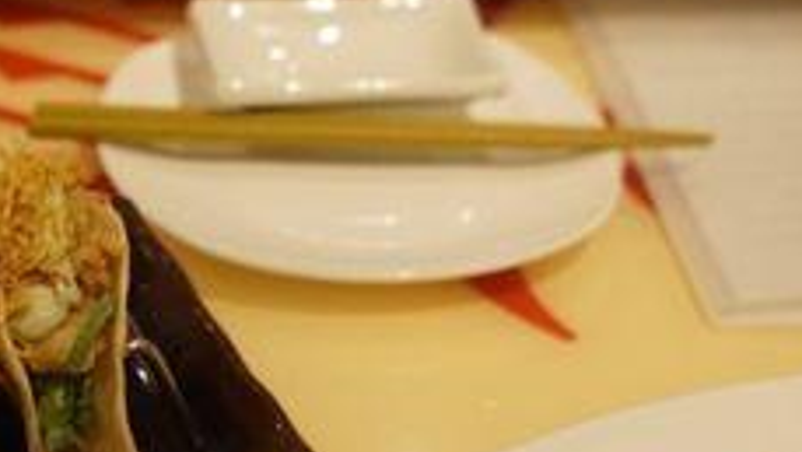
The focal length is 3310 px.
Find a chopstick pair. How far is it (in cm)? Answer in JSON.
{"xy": [334, 131], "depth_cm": 103.9}
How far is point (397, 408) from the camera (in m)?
0.952
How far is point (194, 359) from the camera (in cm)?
93.3
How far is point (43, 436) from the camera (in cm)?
89.0
